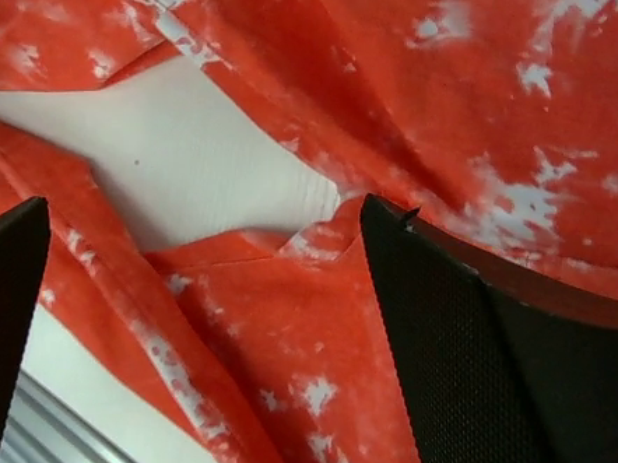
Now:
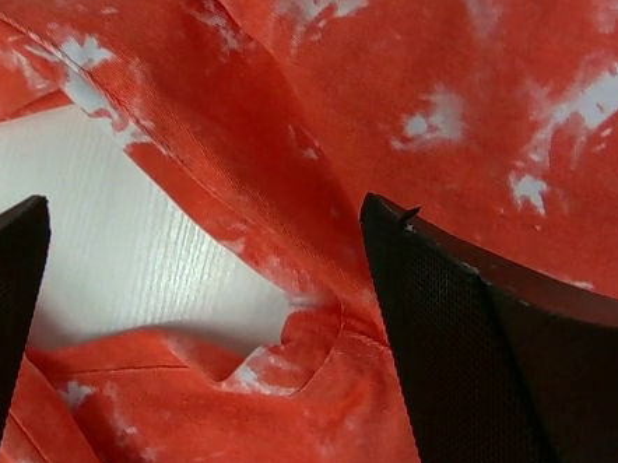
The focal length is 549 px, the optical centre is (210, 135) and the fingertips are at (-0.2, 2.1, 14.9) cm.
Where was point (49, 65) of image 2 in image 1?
[145, 8]
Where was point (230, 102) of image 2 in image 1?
[281, 29]
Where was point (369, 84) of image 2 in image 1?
out of view
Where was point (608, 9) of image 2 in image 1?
out of view
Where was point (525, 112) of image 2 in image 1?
[526, 10]
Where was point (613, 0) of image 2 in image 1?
out of view
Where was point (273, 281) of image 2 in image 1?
[324, 175]
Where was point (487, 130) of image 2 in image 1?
[492, 29]
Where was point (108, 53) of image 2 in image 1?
out of view
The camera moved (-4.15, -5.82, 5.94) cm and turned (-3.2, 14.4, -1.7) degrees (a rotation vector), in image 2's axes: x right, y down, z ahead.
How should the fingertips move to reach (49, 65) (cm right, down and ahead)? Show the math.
Same point in image 1: (145, 8)
Lens distortion: small
Without the rotation = (145, 8) rotated by (3.2, -14.4, 1.7) degrees = (0, -38)
Shift in y = -38 − 65 = -103 px
Pixels from centre = -38 − 135 = -173 px
Depth = (focal length × move down − pixels from centre × move ahead) ÷ shift = (549 × (-5.82) − (-173) × 5.94) ÷ (-103) = (-3195.18 − (-1027.62)) ÷ (-103) = -2167.56 ÷ (-103) = 21.0 cm
Right of the camera = (x − centre x) × depth ÷ focal length = (49 − 210) × 21.0 ÷ 549 = -6.2 cm
Down from the camera = (y − centre y) × depth ÷ focal length = (65 − 135) × 21.0 ÷ 549 = -2.7 cm
From the fingertips = (right, down, depth) − fingertips = (-6.2, -2.7, 21.0) − (-0.2, 2.1, 14.9) = (-6.0, -4.8, 6.1) cm
Between the fingers? no
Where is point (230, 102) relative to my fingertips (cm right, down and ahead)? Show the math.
Same point in image 1: (281, 29)
Lens distortion: small
Without the rotation = (281, 29) rotated by (3.2, -14.4, 1.7) degrees = (146, -3)
Shift in y = -3 − 102 = -105 px
Pixels from centre = -3 − 135 = -138 px
Depth = (focal length × move down − pixels from centre × move ahead) ÷ shift = (549 × (-5.82) − (-138) × 5.94) ÷ (-105) = (-3195.18 − (-819.72)) ÷ (-105) = -2375.46 ÷ (-105) = 22.6 cm
Right of the camera = (x − centre x) × depth ÷ focal length = (230 − 210) × 22.6 ÷ 549 = 0.8 cm
Down from the camera = (y − centre y) × depth ÷ focal length = (102 − 135) × 22.6 ÷ 549 = -1.4 cm
From the fingertips = (right, down, depth) − fingertips = (0.8, -1.4, 22.6) − (-0.2, 2.1, 14.9) = (1.0, -3.5, 7.7) cm
Between the fingers? no
